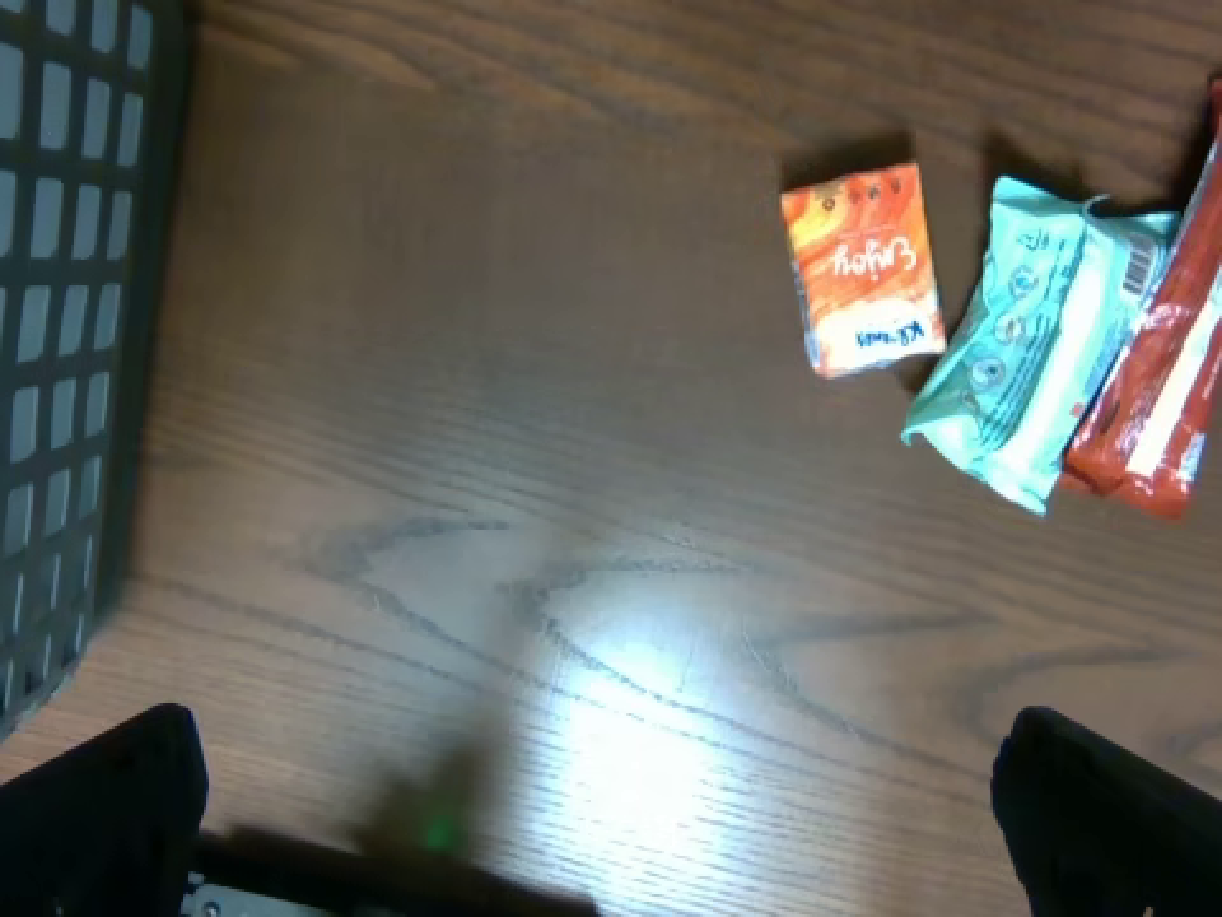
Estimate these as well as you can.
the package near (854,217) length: 7.3cm
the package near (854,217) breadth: 5.0cm
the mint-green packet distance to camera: 30.2cm
